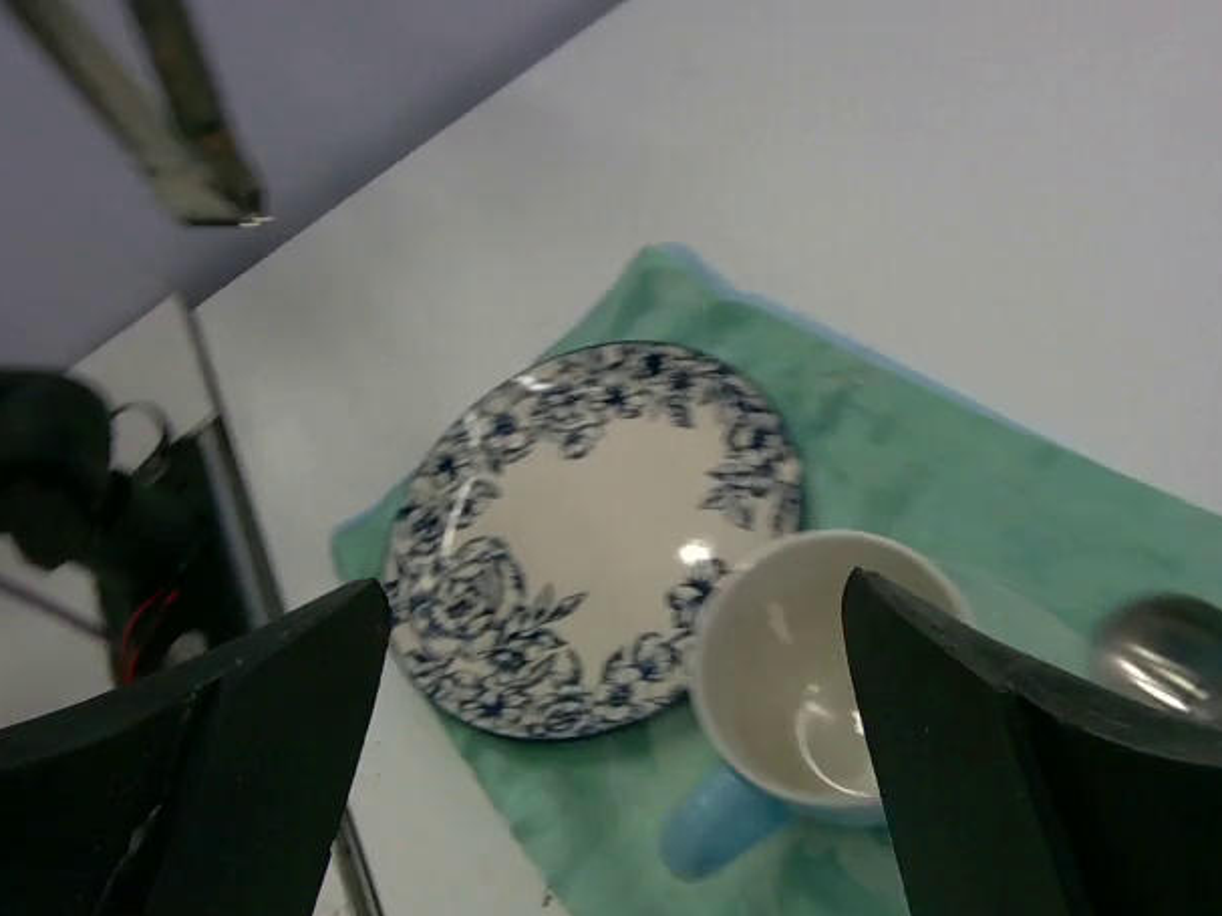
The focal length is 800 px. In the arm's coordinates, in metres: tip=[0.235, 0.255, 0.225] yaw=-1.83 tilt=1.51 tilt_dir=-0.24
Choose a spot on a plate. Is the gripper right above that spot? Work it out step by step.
Plate: pixel (572, 522)
Going straight down, the gripper lands at: (732, 750)
Gap right in the image ≈ -0.090 m
Gap up in the image ≈ 0.150 m
Image right, in the arm's axes = (cos(yaw), sin(yaw)) = (cos(-1.83), sin(-1.83)) = (-0.256, -0.967)
Image up, in the arm's axes = (-sin(yaw), cos(yaw)) = (0.967, -0.256)
Move = gap right × image right + gap up × image up = -0.090 × (-0.256, -0.967) + 0.150 × (0.967, -0.256) = (0.168, 0.049) m
Target = tip + move = (0.235, 0.255) + (0.168, 0.049) = (0.403, 0.304) m
Length of the move = √(0.168² + 0.049²) = 0.175 m
Lined up (within 0.02 m)? 0.175 ≥ 0.02, so no
